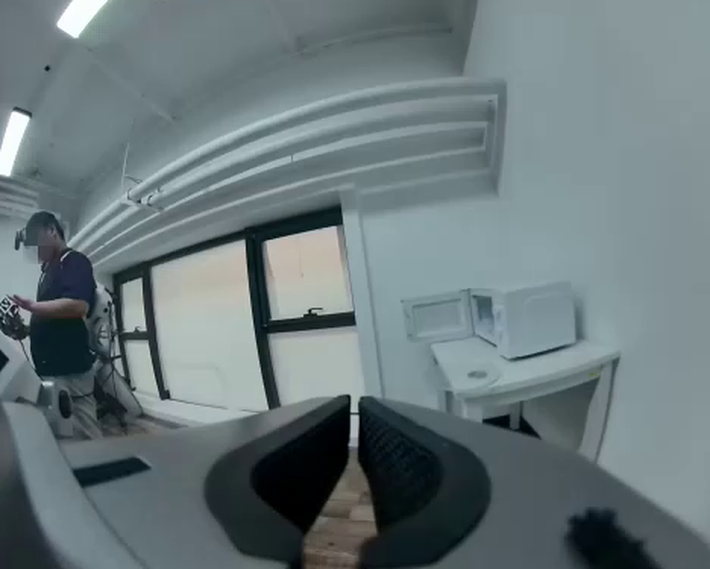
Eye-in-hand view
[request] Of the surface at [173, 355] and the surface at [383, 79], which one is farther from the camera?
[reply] the surface at [173, 355]
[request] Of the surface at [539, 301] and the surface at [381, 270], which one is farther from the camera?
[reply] the surface at [381, 270]
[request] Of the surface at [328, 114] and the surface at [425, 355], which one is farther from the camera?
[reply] the surface at [425, 355]
